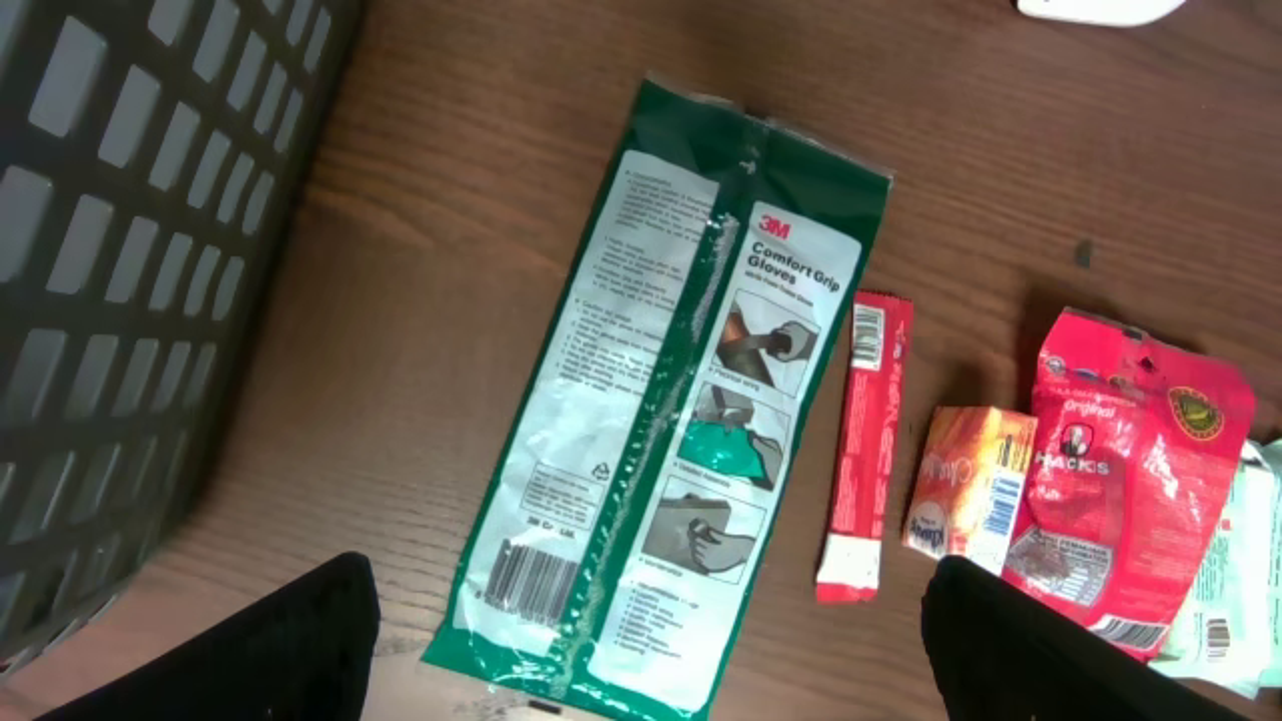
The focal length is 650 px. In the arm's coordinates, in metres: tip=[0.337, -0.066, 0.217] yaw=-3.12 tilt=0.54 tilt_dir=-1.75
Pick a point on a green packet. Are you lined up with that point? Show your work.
Green packet: at (621, 533)
Spot straight below the gripper: (588, 465)
Offset right in the picture ≈ 0.016 m
Offset up in the picture ≈ -0.031 m
Picture right, in the arm's axes = (cos(yaw), sin(yaw)) = (cos(-3.12), sin(-3.12)) = (-1.000, -0.022)
Picture up, in the arm's axes = (-sin(yaw), cos(yaw)) = (0.022, -1.000)
Move = offset right × picture right + offset up × picture up = 0.016 × (-1.000, -0.022) + (-0.031) × (0.022, -1.000) = (-0.017, 0.031) m
Target = tip + move = (0.337, -0.066) + (-0.017, 0.031) = (0.320, -0.035) m
Length of the move = √((-0.017)² + 0.031²) = 0.035 m
Lined up (within 0.02 m)? 0.035 ≥ 0.02, so no
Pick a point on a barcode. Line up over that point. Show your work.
Barcode: at (531, 577)
Spot straight below the gripper: (588, 465)
Offset right in the picture ≈ -0.025 m
Offset up in the picture ≈ -0.050 m
Picture right, in the arm's axes = (cos(yaw), sin(yaw)) = (cos(-3.12), sin(-3.12)) = (-1.000, -0.022)
Picture up, in the arm's axes = (-sin(yaw), cos(yaw)) = (0.022, -1.000)
Move = offset right × picture right + offset up × picture up = -0.025 × (-1.000, -0.022) + (-0.050) × (0.022, -1.000) = (0.024, 0.051) m
Target = tip + move = (0.337, -0.066) + (0.024, 0.051) = (0.361, -0.015) m
Length of the move = √(0.024² + 0.051²) = 0.056 m
Already lined up (within 0.02 m)? 0.056 ≥ 0.02, so no
